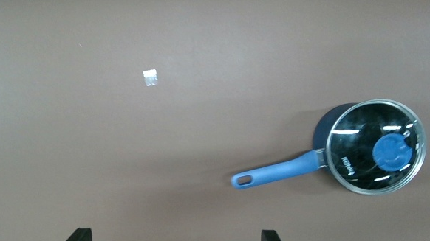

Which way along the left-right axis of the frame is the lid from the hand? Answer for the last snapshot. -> right
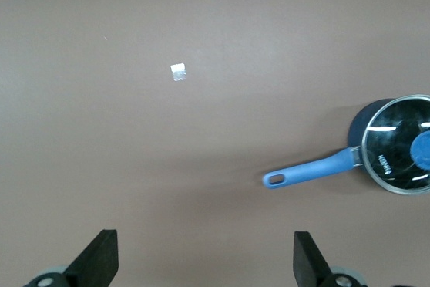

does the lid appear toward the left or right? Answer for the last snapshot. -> right
